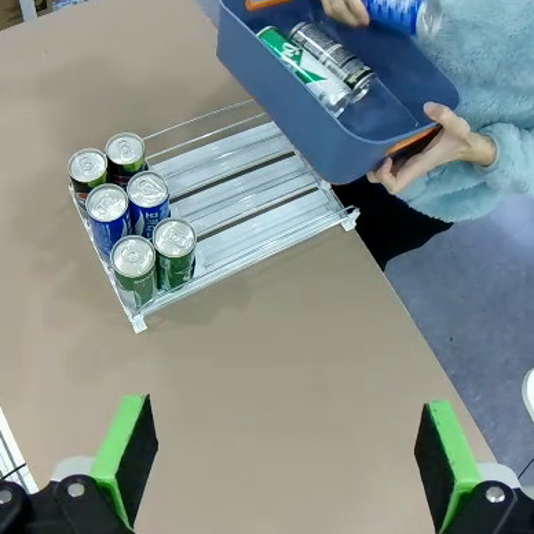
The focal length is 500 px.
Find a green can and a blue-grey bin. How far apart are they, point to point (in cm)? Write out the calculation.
Green can: at (172, 236), depth ≈ 56.9 cm
Blue-grey bin: at (347, 146), depth ≈ 48.0 cm
Offset across the image ≈ 20.9 cm
Depth offset = 56.9 - 48.0 = 8.9 cm
Distance = √(offset across the image² + depth offset²) = √(20.9² + 8.9²) = 22.7 cm
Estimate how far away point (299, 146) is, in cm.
54.8
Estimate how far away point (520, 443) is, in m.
1.66
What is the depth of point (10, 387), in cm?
59.3
